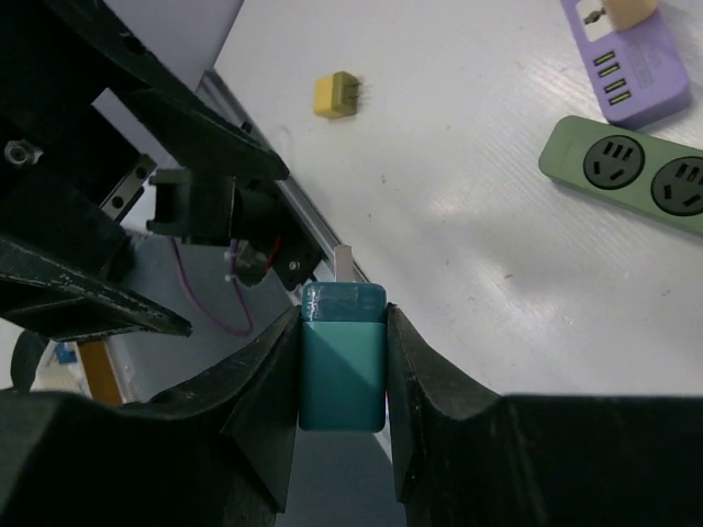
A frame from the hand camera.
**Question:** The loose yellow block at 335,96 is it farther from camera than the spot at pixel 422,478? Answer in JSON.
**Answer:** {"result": true}

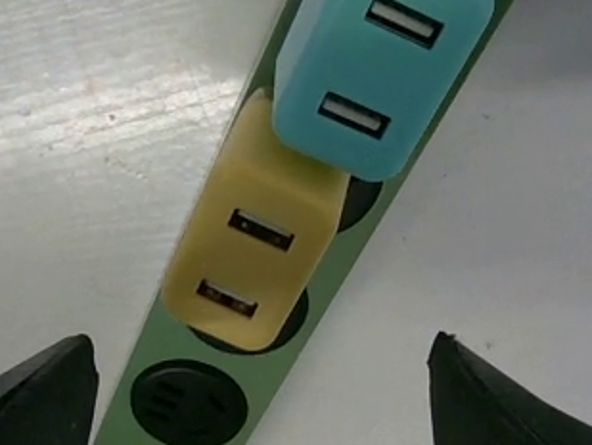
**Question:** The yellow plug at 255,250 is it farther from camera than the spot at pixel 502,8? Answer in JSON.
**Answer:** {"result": false}

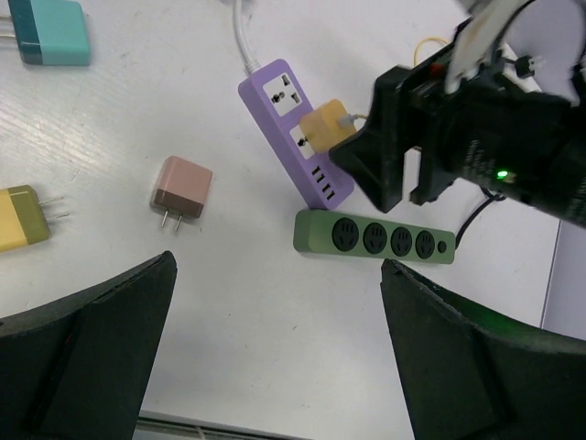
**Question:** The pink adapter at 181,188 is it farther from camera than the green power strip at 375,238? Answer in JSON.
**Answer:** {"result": false}

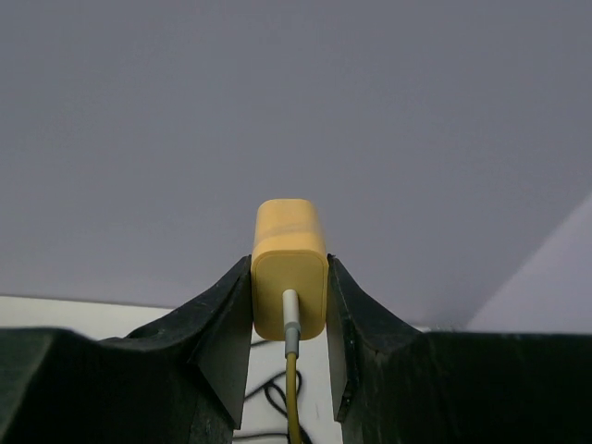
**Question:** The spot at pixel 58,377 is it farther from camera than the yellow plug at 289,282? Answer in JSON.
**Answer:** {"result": false}

